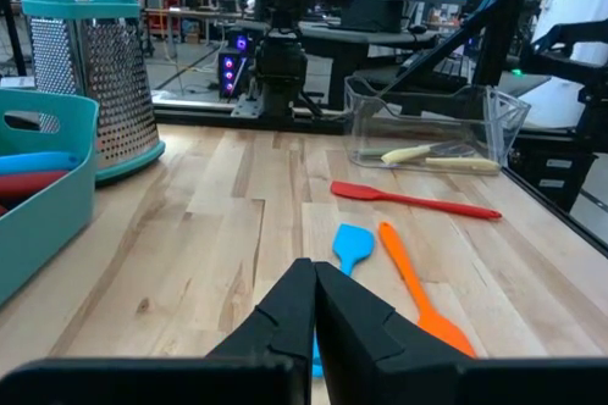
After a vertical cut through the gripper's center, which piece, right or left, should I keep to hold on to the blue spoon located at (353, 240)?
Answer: right
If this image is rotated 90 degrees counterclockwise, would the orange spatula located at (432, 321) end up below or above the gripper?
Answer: above
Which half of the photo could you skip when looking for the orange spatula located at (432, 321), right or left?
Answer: left
